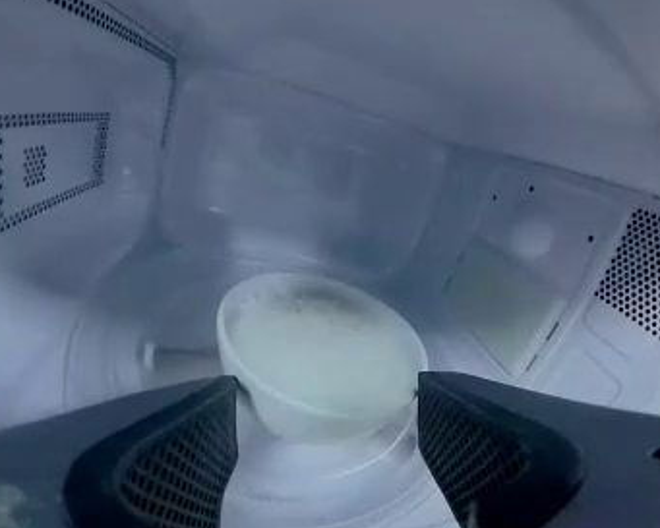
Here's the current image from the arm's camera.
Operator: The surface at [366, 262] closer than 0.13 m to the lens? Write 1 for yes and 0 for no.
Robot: 0
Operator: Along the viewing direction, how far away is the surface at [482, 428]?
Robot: 0.061 m
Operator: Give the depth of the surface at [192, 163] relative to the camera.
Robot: 0.227 m
